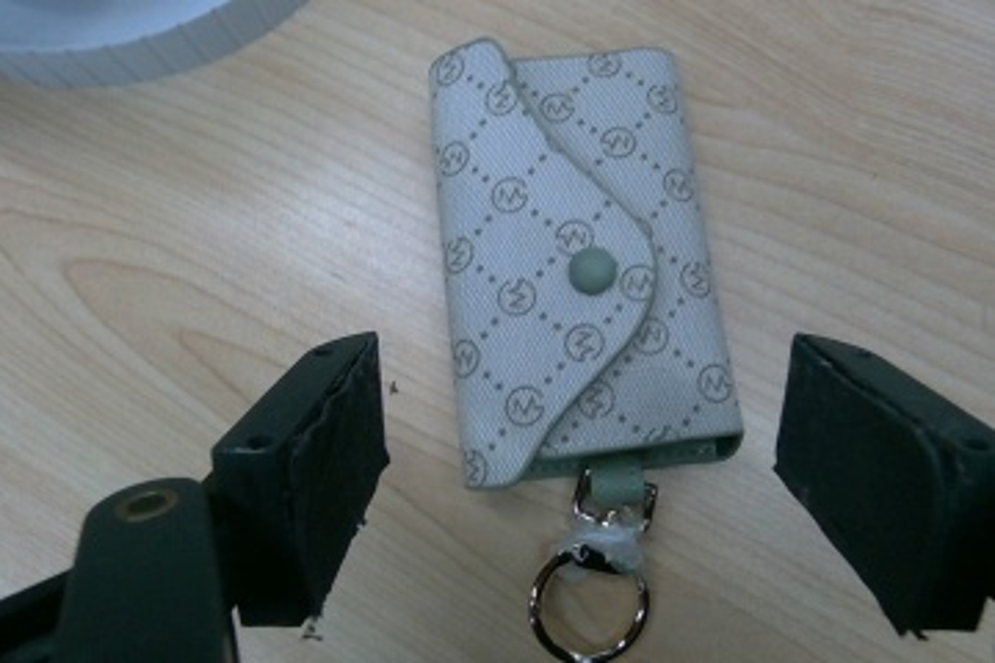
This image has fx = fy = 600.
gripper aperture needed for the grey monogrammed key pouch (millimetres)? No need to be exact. Somewhere near 61 mm.
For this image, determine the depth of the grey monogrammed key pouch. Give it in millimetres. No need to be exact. Close to 130 mm.
